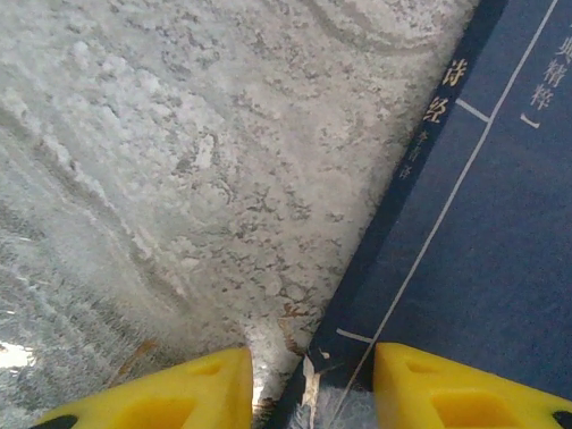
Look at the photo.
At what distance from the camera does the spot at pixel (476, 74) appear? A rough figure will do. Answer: 8 centimeters.
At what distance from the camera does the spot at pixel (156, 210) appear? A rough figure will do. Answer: 8 centimeters.
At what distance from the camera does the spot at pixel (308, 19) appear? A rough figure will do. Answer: 8 centimeters.
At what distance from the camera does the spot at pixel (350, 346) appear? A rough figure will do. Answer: 9 centimeters.
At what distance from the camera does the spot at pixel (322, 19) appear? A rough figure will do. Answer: 8 centimeters.
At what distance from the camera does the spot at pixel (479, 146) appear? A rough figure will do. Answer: 8 centimeters.
